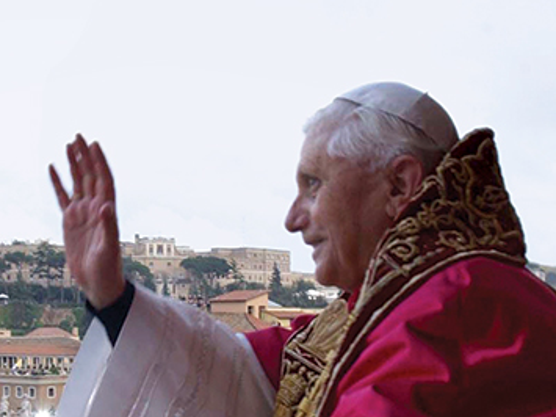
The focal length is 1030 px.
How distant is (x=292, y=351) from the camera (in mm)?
2303

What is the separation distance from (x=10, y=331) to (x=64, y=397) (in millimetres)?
73411

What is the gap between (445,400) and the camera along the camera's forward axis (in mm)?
1487

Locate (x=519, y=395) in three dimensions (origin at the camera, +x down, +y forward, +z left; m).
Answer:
(0.28, 1.55, -0.35)

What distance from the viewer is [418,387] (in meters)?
1.48

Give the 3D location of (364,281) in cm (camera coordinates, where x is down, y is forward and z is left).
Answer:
(14, 193, -16)

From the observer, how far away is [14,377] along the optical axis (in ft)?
134

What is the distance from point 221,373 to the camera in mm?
2394

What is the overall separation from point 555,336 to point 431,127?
1.89 ft

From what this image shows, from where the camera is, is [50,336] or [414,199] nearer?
[414,199]

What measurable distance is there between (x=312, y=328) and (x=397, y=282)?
0.56 metres

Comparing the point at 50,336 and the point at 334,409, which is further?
the point at 50,336

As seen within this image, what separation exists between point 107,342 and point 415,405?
961 mm

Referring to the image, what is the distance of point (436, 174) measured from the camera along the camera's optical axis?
1.92m

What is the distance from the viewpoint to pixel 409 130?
6.66 ft

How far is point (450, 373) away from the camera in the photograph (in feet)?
4.96

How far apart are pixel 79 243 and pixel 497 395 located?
923mm

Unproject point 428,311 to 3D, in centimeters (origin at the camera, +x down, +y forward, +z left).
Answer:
(16, 162, -23)

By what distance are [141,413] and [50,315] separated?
75.9 m

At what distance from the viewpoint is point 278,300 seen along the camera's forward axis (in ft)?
257
